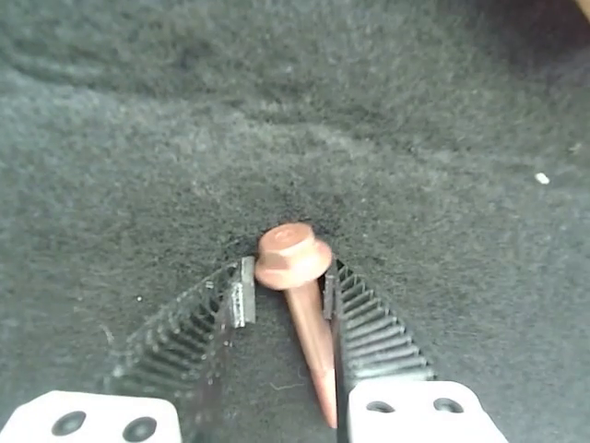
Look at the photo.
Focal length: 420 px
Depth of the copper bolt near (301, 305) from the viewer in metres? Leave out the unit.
0.119
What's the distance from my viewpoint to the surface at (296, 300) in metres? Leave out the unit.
0.119
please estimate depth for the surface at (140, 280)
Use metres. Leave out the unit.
0.130
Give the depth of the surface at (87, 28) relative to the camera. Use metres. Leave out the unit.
0.117
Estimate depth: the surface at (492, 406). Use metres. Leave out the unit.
0.151
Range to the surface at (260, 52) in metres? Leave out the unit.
0.124
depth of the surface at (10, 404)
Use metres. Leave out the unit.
0.129
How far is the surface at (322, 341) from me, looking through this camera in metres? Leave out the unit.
0.120
